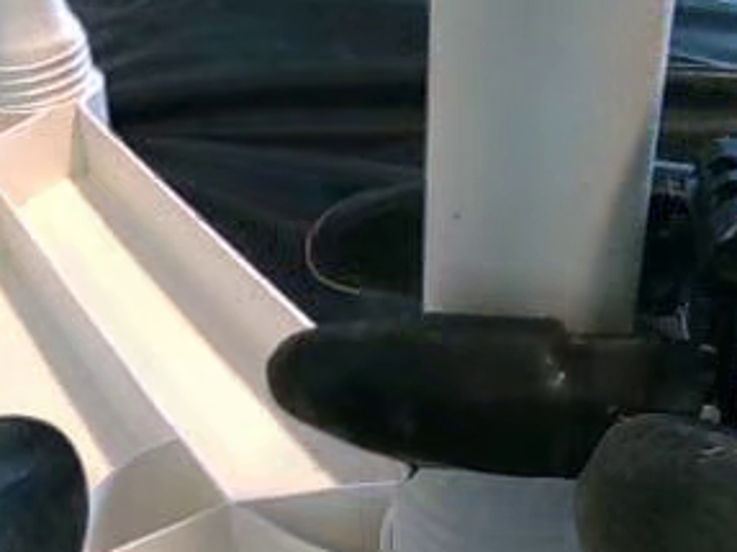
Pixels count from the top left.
Given the surface at (458, 347) and the surface at (34, 242), return the one closer to the camera. Tell me briefly.
Answer:
Should be the surface at (458, 347).
how far is it the surface at (396, 340) to the surface at (119, 93)
Tell me briefly.
Answer:
Around 13.6 inches.
Camera distance of the surface at (119, 93)? Tell me briefly.
Answer:
19.0 inches or so.
Which is more close to camera, the surface at (168, 370) or the surface at (527, 163)? Answer in a sentence.
Answer:
It looks like the surface at (527, 163) is nearer.
Need depth of the surface at (694, 388) from the camera. Answer in a sentence.
Answer:
I'd say 6.5 inches.
Report the depth value at the surface at (396, 340). Tell me briefly.
Answer:
Roughly 6.7 inches.
